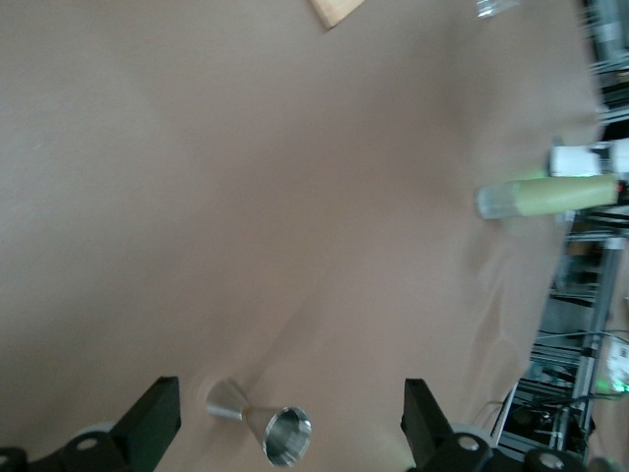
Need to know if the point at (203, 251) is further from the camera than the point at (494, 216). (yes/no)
no
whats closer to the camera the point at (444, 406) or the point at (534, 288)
The point at (444, 406), it seems.
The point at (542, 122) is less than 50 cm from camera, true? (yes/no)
no
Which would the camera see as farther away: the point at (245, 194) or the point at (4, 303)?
The point at (245, 194), by depth.
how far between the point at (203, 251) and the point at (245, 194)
I get 8.1 cm.
